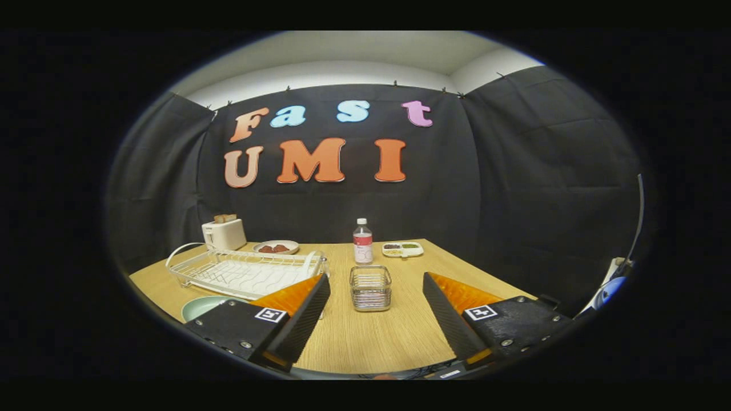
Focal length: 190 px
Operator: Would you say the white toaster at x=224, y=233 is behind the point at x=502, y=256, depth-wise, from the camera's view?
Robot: nope
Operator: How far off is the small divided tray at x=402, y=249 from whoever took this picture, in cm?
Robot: 71.0cm
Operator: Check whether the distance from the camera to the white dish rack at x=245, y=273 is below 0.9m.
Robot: yep
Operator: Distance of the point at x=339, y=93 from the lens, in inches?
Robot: 33.9in
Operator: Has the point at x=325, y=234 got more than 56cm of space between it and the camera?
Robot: yep
